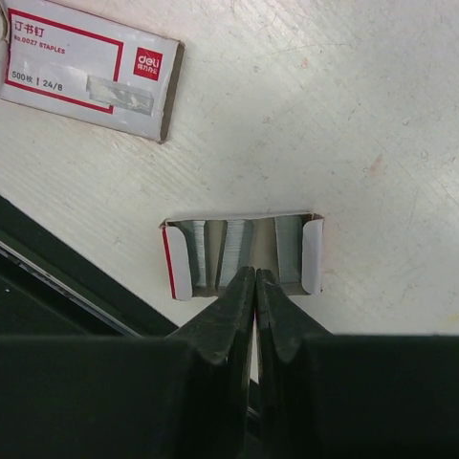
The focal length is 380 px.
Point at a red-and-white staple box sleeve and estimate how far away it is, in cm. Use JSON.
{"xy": [87, 67], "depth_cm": 14.0}
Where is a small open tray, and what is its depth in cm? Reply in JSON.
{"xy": [242, 251], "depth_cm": 17.5}
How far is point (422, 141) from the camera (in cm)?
16.5
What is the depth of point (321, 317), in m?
0.20
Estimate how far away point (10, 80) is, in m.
0.14
